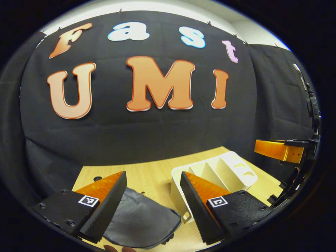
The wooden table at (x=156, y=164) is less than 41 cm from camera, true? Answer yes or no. No
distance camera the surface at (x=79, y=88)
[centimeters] 39.7
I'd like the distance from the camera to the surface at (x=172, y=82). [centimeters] 56.4
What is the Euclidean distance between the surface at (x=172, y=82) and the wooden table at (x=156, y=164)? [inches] 22.6
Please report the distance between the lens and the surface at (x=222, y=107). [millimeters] 775
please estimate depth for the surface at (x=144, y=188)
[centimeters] 47.7
